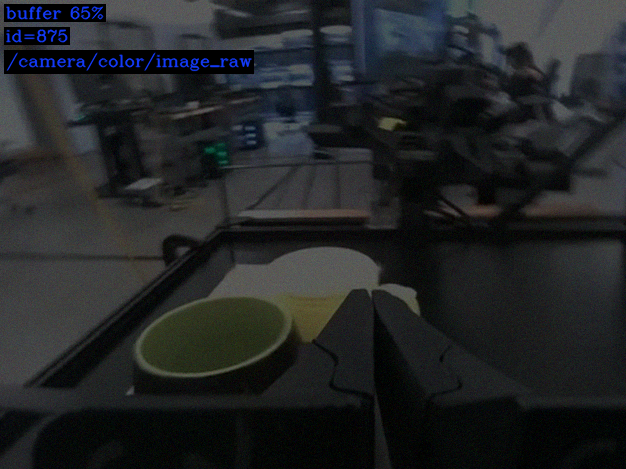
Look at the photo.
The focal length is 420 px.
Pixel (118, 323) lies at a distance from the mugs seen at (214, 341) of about 33.0 cm.
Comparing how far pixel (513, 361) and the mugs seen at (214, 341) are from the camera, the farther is pixel (513, 361).
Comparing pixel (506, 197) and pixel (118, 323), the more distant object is pixel (506, 197).
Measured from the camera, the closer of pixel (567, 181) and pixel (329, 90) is pixel (567, 181).
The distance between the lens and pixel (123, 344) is 50.5 cm.
